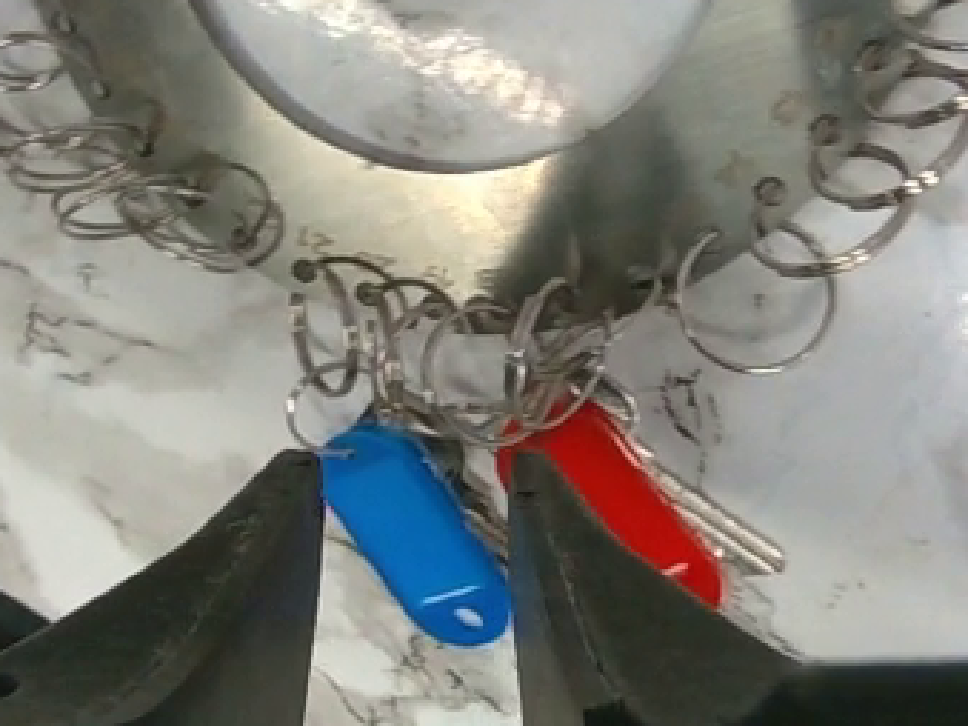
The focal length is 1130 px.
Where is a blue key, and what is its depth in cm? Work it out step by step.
Position in the image: (395, 501)
Edges: (348, 433), (487, 642)
Apparent size = sqrt((487 - 348)^2 + (642 - 433)^2) = 251 px
True size: about 4.8 cm
Distance = focal length * true size / apparent size = 1130 * 4.8 / 251 = 21.6 cm
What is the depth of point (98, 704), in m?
0.070
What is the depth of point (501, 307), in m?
0.180
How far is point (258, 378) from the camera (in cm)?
20.2
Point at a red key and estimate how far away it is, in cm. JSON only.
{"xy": [583, 450], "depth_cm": 18.2}
